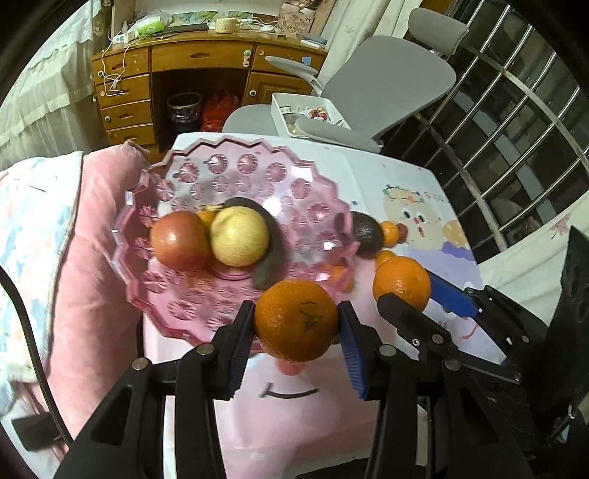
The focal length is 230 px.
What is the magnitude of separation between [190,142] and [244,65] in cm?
78.9

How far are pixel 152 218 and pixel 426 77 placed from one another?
2.401ft

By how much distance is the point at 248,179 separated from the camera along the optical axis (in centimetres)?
31.3

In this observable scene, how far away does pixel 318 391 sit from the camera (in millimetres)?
236

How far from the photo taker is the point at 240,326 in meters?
0.092

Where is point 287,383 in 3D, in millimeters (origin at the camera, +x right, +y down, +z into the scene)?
(-7, 154, 233)

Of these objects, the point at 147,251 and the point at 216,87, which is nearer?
the point at 147,251

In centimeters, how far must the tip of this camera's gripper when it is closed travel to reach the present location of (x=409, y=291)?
7.8

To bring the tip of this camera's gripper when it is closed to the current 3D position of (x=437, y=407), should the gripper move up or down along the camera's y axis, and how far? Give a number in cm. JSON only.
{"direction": "down", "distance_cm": 1.8}

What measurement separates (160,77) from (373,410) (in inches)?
59.51

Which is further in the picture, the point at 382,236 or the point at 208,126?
the point at 208,126

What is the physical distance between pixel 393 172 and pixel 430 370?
1.678 feet

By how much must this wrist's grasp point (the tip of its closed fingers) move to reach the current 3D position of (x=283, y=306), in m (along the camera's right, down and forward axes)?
(-0.004, -0.009, -0.029)

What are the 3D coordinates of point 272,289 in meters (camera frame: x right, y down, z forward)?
(-0.010, 0.020, 0.113)

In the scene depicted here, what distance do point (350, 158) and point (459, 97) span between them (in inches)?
21.85

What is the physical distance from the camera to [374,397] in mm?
63

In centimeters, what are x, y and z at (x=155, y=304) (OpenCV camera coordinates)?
(-12.9, 5.0, 18.1)

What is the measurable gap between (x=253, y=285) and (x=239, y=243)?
0.185 feet

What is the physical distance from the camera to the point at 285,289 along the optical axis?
109mm

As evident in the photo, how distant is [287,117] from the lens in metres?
0.733

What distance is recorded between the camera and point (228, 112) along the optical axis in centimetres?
118.9

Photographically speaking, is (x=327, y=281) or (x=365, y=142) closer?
(x=327, y=281)

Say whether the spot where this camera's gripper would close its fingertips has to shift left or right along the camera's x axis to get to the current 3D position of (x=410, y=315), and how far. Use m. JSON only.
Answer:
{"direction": "right", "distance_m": 0.071}

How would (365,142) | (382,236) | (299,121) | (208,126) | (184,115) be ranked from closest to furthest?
(382,236) → (299,121) → (365,142) → (184,115) → (208,126)

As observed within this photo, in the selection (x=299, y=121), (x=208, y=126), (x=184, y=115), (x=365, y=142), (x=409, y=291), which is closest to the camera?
(x=409, y=291)

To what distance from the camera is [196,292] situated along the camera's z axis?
0.234m

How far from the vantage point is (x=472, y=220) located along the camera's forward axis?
541 millimetres
